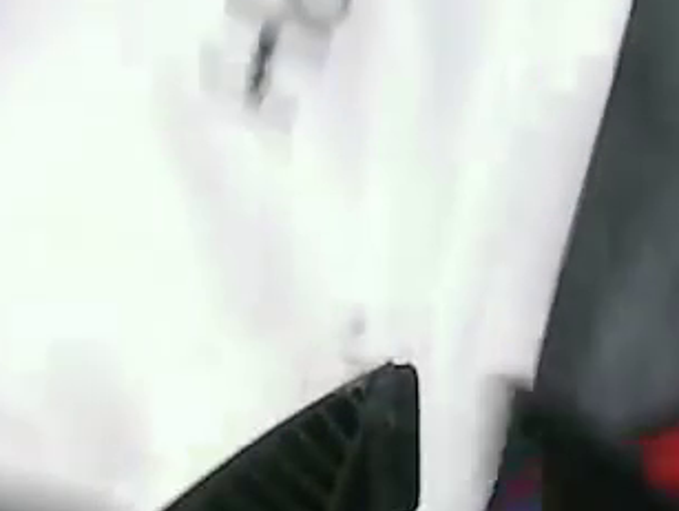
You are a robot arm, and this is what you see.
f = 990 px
camera-to-point (609, 9) distance: 18.1 cm.
camera-to-point (257, 355) distance: 20.7 cm.
camera-to-point (339, 167) distance: 19.4 cm.
camera-to-point (160, 401) distance: 21.2 cm.
camera-to-point (257, 474) distance: 11.0 cm.
camera-to-point (242, 290) distance: 20.3 cm.
point (328, 363) distance from viewpoint: 20.7 cm.
line length point (160, 401) to point (339, 167): 6.1 cm.
